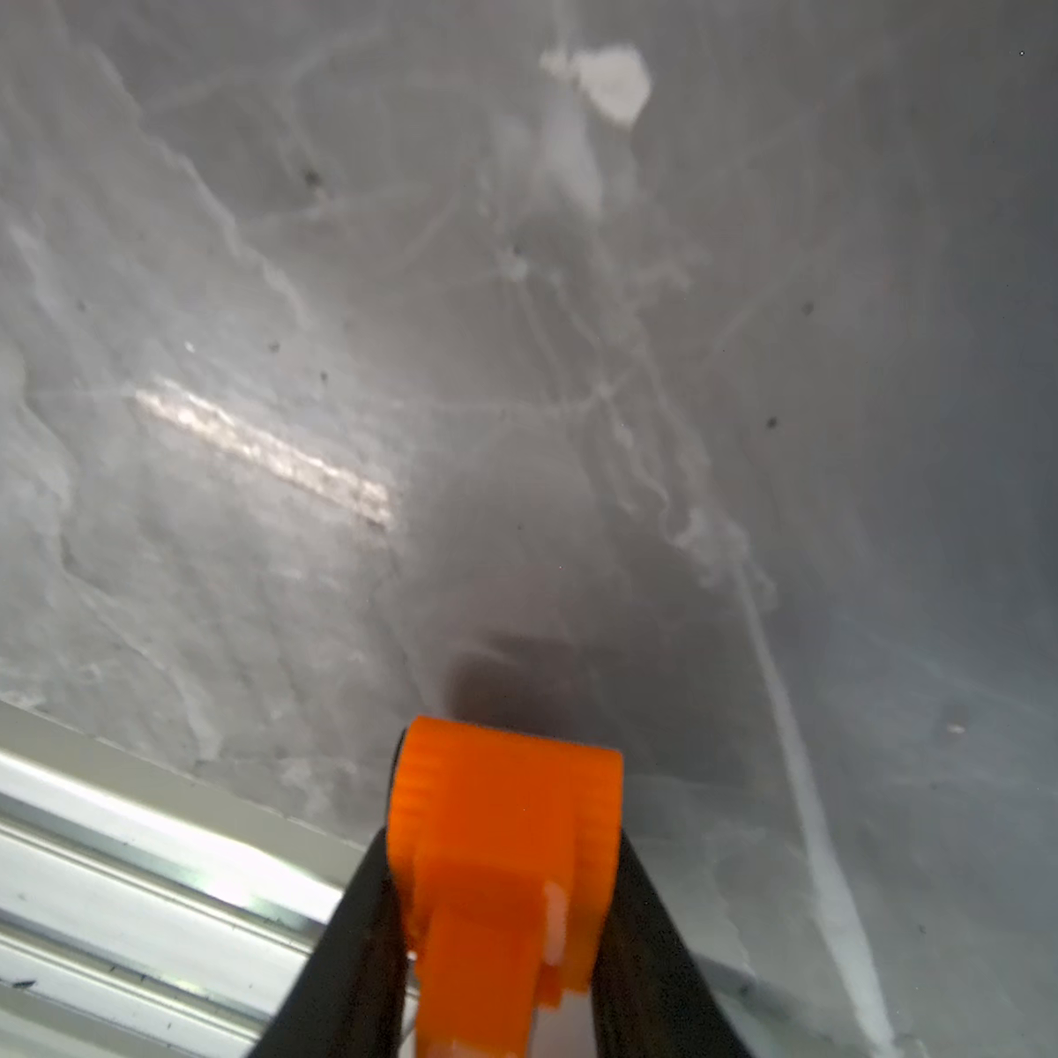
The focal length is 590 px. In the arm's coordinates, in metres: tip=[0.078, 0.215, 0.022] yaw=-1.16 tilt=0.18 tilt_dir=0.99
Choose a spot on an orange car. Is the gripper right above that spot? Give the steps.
Orange car: at (496, 795)
Going straight down, the gripper lands at: (491, 850)
Gap right in the picture ≈ 0.002 m
Gap up in the picture ≈ 0.022 m
Picture right, in the arm's axes = (cos(yaw), sin(yaw)) = (cos(-1.16), sin(-1.16)) = (0.399, -0.917)
Picture up, in the arm's axes = (-sin(yaw), cos(yaw)) = (0.917, 0.399)
Move = gap right × picture right + gap up × picture up = 0.002 × (0.399, -0.917) + 0.022 × (0.917, 0.399) = (0.021, 0.007) m
Target = tip + move = (0.078, 0.215) + (0.021, 0.007) = (0.099, 0.222) m
Distance to move = √(0.021² + 0.007²) = 0.022 m
Lined up (within 0.02 m)? 0.022 ≥ 0.02, so no
